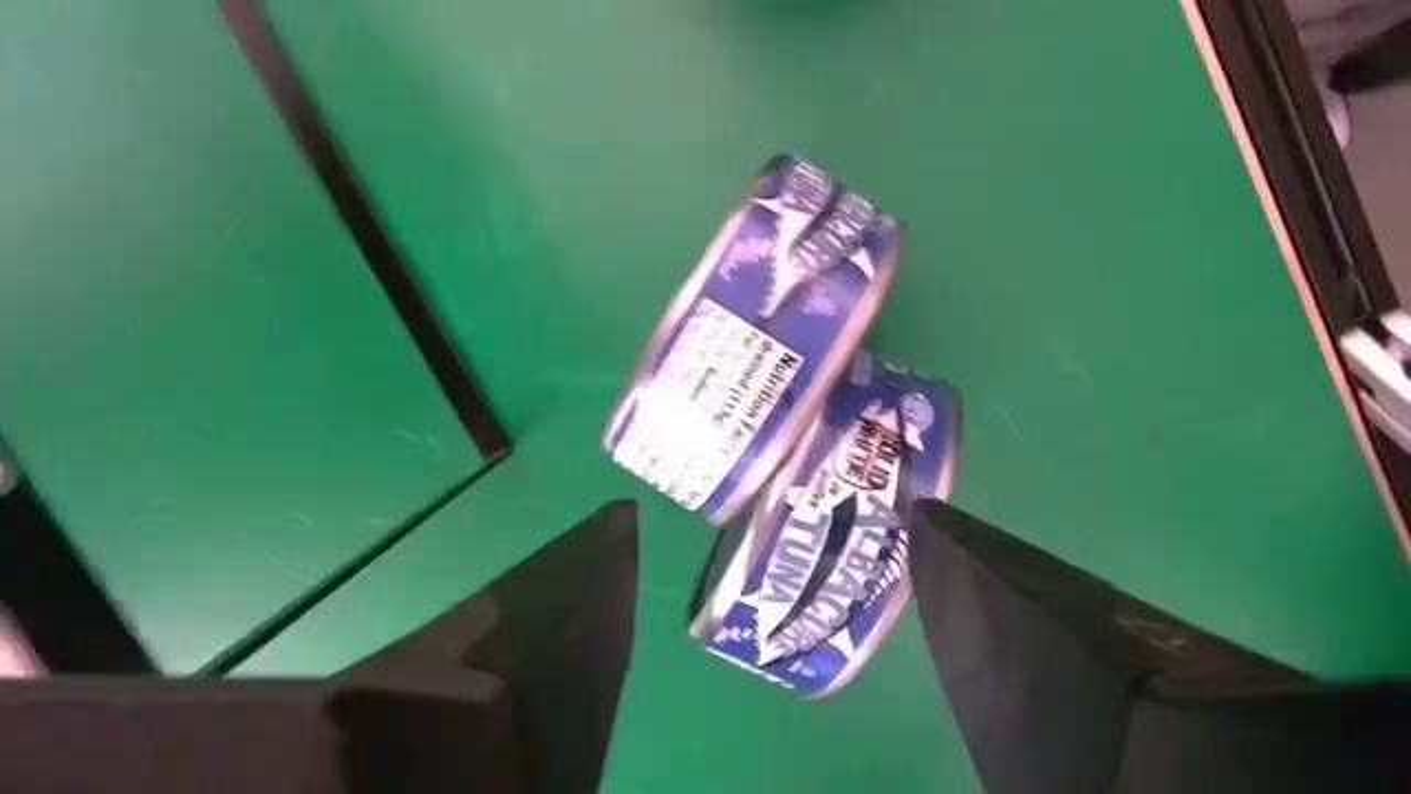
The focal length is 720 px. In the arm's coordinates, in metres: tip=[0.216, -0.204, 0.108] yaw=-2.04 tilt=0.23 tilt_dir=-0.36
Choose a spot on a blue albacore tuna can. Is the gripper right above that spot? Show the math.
Blue albacore tuna can: at (757, 338)
Where the gripper would land: (768, 484)
Gap right in the picture ≈ -0.003 m
Gap up in the picture ≈ 0.029 m
Picture right, in the arm's axes = (cos(yaw), sin(yaw)) = (cos(-2.04), sin(-2.04)) = (-0.452, -0.892)
Picture up, in the arm's axes = (-sin(yaw), cos(yaw)) = (0.892, -0.452)
Move = gap right * picture right + gap up * picture up = -0.003 * (-0.452, -0.892) + 0.029 * (0.892, -0.452) = (0.027, -0.010) m
Goal = tip + move = (0.216, -0.204) + (0.027, -0.010) = (0.243, -0.214) m
Distance to move = sqrt(0.027^2 + (-0.010)^2) = 0.029 m
Lined up (within 0.02 m)? 0.029 >= 0.02, so no
